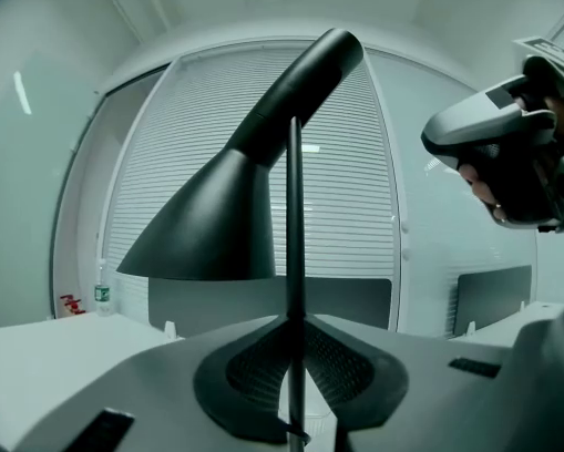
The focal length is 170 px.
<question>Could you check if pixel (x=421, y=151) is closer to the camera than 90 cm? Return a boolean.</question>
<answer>True</answer>
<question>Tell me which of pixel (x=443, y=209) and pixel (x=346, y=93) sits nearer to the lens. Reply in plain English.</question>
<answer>Pixel (x=443, y=209), by the look of it.</answer>
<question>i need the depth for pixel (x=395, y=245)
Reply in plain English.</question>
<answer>Somewhere near 48 cm.</answer>
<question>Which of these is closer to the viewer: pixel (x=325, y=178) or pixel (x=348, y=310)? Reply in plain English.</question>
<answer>That would be pixel (x=348, y=310).</answer>
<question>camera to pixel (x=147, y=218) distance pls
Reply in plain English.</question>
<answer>Looks like 56 cm.</answer>
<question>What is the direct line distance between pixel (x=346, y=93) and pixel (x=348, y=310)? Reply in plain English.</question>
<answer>~88 cm</answer>
